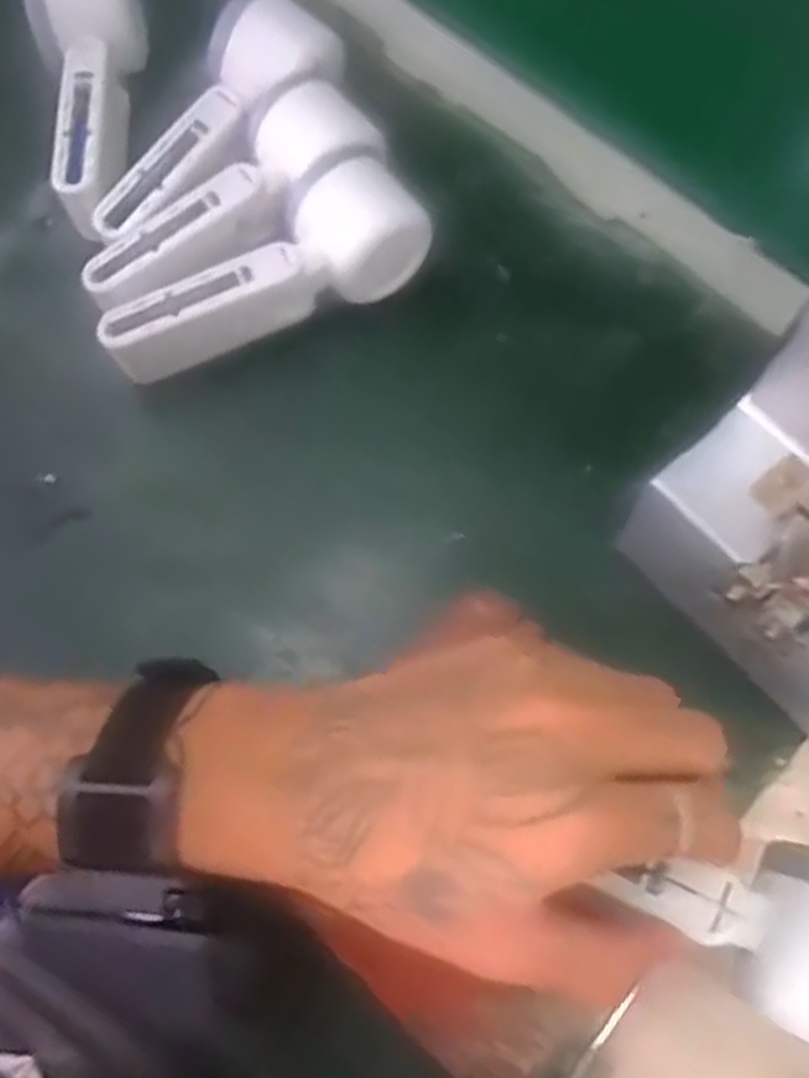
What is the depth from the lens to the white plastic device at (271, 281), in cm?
40.9
